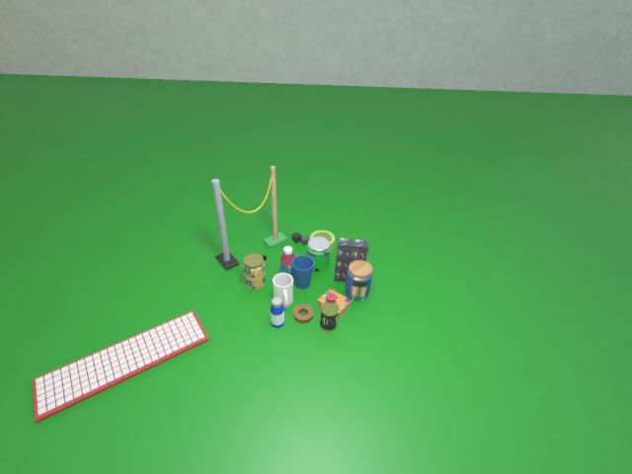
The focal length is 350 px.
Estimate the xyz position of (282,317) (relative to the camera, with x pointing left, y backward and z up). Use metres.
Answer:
(0.103, -1.077, -0.251)

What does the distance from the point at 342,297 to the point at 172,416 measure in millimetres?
595

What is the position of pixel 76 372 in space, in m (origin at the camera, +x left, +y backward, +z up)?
(0.645, -0.931, -0.366)

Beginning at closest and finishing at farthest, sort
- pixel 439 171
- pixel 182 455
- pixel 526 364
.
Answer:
1. pixel 182 455
2. pixel 526 364
3. pixel 439 171

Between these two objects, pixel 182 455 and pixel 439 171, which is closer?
pixel 182 455

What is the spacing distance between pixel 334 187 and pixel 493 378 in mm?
1152

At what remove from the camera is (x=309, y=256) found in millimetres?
1273

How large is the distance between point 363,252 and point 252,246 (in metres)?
0.484

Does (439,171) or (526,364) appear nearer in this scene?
(526,364)

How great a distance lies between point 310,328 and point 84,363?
64.2cm

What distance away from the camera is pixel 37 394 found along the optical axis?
87.9 centimetres

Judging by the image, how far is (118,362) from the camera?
0.961 metres

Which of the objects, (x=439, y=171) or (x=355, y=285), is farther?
(x=439, y=171)

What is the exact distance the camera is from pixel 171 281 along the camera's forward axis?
1233mm

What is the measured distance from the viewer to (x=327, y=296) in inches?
40.23

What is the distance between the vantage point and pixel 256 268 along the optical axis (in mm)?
1161

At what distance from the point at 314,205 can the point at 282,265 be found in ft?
1.733

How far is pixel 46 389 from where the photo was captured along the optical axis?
890mm

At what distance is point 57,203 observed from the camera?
62.64 inches

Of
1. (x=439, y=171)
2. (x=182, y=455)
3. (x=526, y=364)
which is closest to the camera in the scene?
(x=182, y=455)

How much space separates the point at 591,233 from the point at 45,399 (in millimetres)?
2122

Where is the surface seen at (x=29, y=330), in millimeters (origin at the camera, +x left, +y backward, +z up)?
(870, -1048, -283)

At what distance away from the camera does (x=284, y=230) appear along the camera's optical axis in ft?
4.943
